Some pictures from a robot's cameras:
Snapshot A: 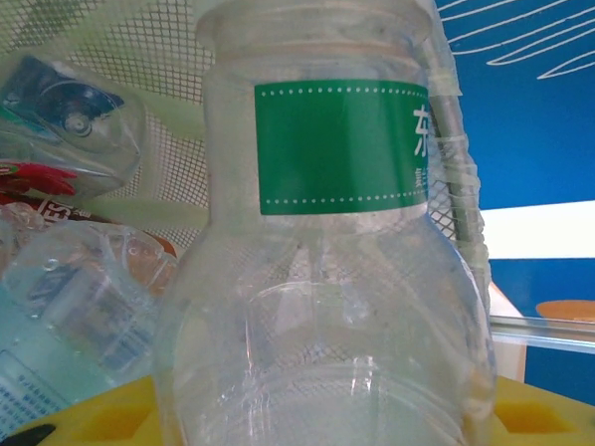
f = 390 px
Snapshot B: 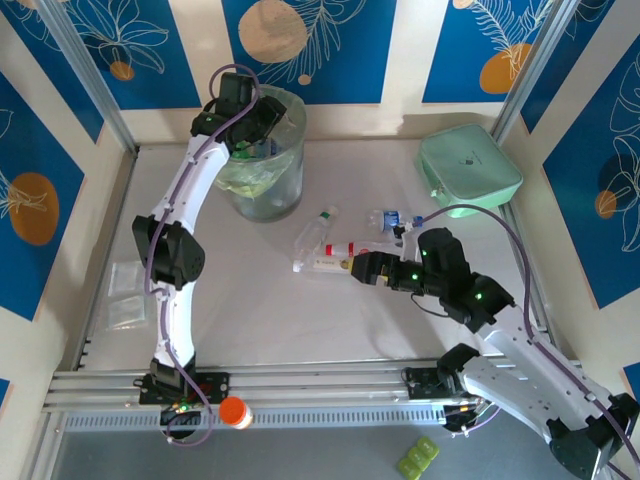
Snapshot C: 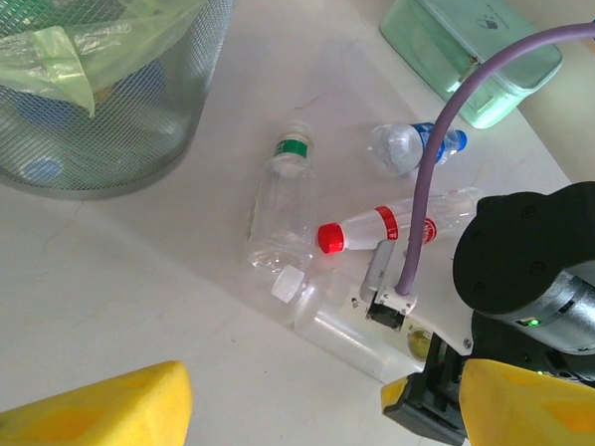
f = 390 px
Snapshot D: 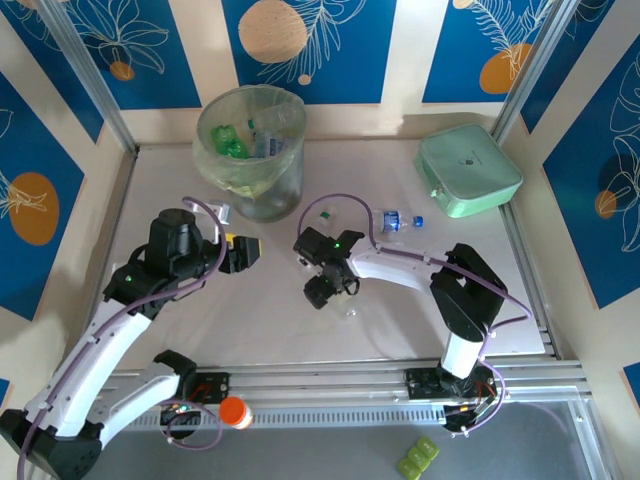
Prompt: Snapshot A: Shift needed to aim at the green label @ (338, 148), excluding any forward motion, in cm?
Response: 0.2 cm to the right and 5.5 cm up.

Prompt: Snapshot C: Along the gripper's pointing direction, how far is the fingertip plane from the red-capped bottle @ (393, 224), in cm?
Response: 30.1 cm.

